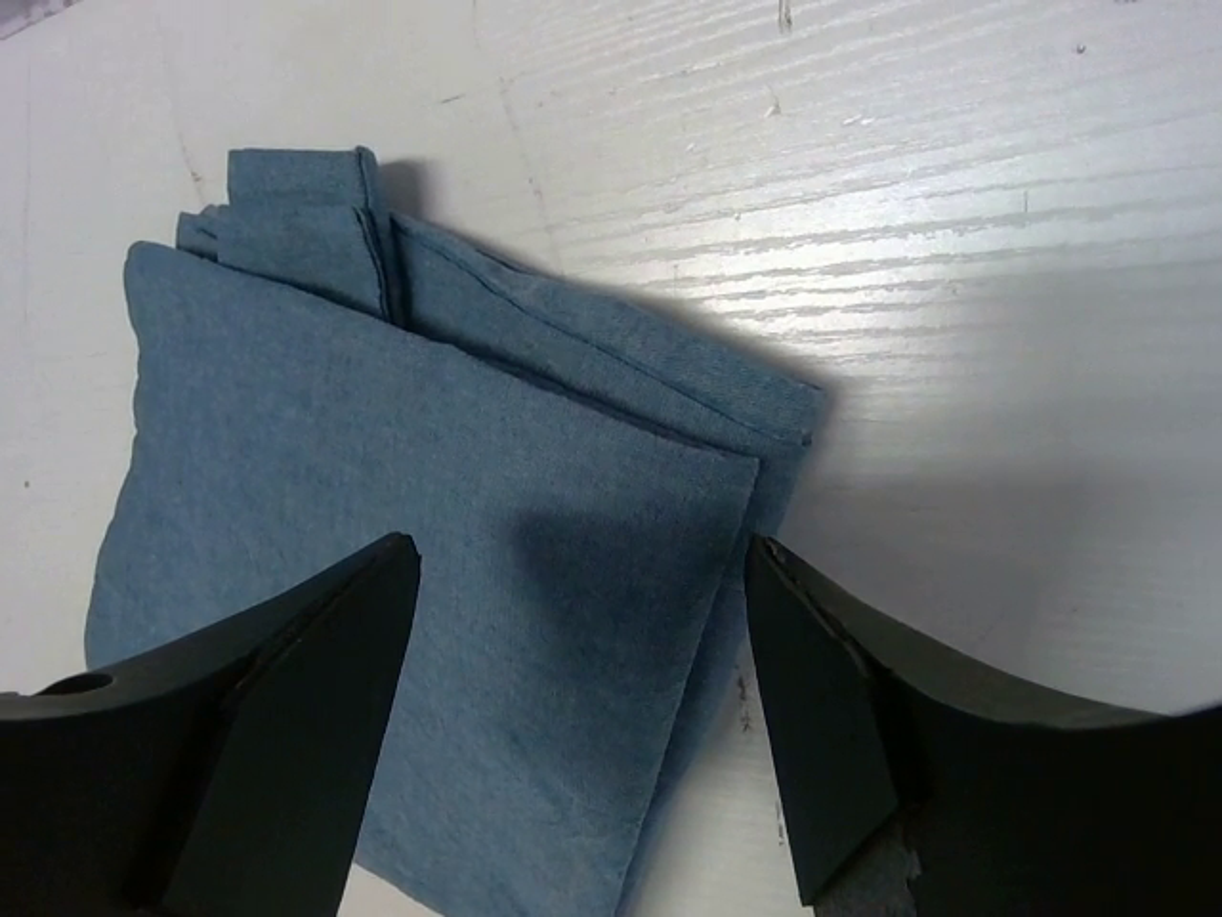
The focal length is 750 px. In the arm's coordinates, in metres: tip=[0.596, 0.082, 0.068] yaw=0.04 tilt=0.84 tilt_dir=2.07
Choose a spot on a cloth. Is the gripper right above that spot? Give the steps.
Cloth: pixel (358, 377)
Where the gripper would land: (615, 535)
Gap right in the picture ≈ -0.075 m
Gap up in the picture ≈ 0.033 m
Picture right, in the arm's axes = (cos(yaw), sin(yaw)) = (cos(0.04), sin(0.04)) = (0.999, 0.040)
Picture up, in the arm's axes = (-sin(yaw), cos(yaw)) = (-0.040, 0.999)
Move = gap right * picture right + gap up * picture up = -0.075 * (0.999, 0.040) + 0.033 * (-0.040, 0.999) = (-0.076, 0.030) m
New position = tip + move = (0.596, 0.082) + (-0.076, 0.030) = (0.520, 0.112) m
Distance to move = sqrt((-0.076)^2 + 0.030^2) = 0.082 m
Lined up (within 0.02 m)? 0.082 >= 0.02, so no
